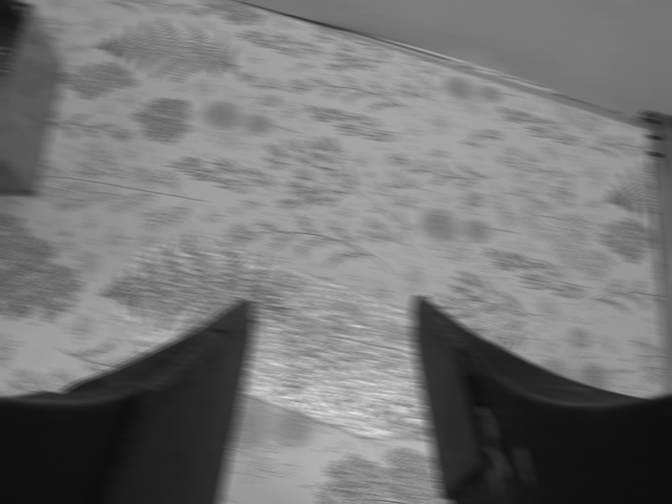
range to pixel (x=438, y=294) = 39.6 cm
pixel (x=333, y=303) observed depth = 37.8 cm
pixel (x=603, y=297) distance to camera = 41.8 cm
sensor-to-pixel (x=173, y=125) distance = 43.4 cm
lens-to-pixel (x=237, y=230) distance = 39.5 cm
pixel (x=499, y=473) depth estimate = 7.2 cm
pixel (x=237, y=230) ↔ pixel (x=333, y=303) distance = 11.5 cm
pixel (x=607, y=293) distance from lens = 42.2 cm
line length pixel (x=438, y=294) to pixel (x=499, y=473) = 33.1 cm
